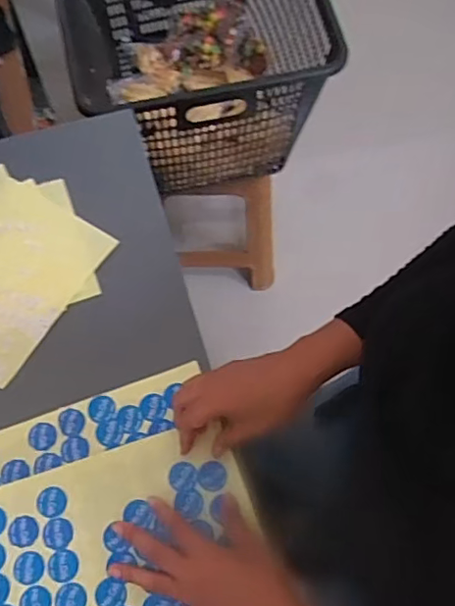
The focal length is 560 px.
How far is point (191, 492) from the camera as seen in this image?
1.719 feet

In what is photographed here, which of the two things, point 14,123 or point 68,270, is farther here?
point 14,123

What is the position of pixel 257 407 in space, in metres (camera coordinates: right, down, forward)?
(0.025, 0.092, 0.485)

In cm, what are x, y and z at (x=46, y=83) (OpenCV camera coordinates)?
(-52.7, -62.9, 165.0)

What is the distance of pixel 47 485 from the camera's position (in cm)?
51.8

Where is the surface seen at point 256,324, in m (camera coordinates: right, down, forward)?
(0.077, 0.063, 1.561)

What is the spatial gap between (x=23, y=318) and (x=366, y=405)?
37.0 centimetres

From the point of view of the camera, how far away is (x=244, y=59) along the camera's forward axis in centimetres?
117.6

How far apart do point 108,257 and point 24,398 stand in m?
0.179

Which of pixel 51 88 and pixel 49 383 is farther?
pixel 51 88

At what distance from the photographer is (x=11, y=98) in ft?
4.058

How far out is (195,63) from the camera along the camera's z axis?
1.172m

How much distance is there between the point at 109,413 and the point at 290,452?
0.189 m

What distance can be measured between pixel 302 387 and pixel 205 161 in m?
0.636

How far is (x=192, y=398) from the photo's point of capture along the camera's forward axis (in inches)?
20.18

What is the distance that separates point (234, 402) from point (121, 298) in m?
0.197

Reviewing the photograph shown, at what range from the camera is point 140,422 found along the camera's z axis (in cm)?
54.9

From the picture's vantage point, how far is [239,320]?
1.547 metres

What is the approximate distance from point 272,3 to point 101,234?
28.38 inches

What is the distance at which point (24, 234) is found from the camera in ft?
2.050

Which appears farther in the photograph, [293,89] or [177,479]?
[293,89]

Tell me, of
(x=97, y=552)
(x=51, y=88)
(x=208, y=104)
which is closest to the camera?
(x=97, y=552)

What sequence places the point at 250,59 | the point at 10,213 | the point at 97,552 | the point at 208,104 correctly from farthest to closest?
the point at 250,59
the point at 208,104
the point at 10,213
the point at 97,552
